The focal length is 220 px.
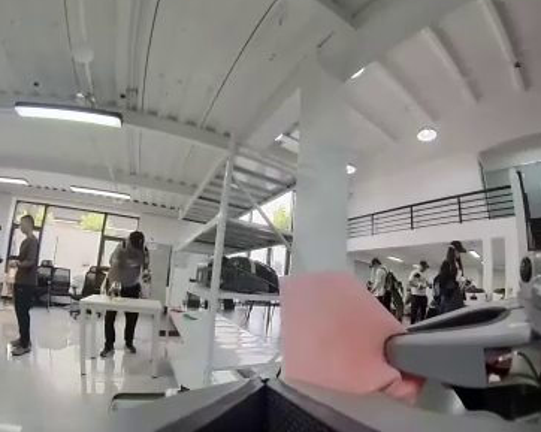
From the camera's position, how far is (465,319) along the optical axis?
13.6cm

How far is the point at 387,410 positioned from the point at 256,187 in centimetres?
184.3

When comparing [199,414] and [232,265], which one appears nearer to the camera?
[199,414]

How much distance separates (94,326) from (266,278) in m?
2.242

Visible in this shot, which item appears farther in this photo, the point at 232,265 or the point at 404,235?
the point at 404,235

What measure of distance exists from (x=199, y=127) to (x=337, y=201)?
2119mm

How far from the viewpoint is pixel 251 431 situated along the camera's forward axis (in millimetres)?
71

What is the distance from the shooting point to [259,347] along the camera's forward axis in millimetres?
1437

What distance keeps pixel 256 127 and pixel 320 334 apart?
249.7cm

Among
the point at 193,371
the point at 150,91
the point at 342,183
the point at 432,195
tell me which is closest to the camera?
the point at 342,183

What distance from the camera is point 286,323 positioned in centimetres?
17.5

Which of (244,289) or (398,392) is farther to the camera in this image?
(244,289)

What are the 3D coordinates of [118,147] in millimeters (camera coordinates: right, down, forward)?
(-2225, -1116, 3013)

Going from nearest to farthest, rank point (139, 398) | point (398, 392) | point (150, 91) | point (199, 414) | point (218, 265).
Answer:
1. point (199, 414)
2. point (398, 392)
3. point (139, 398)
4. point (218, 265)
5. point (150, 91)

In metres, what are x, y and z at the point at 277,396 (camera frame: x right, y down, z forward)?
(0.004, 0.079, 0.079)

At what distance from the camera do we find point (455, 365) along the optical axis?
3.79 inches

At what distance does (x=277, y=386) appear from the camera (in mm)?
84

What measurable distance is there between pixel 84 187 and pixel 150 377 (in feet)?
12.459

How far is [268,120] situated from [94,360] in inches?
125.20

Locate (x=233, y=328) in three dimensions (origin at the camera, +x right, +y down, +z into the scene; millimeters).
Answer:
(-348, 1055, 1933)

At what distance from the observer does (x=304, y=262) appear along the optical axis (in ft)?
4.002

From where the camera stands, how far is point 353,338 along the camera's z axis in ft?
0.493

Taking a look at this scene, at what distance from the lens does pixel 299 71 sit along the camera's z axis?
1.820 m
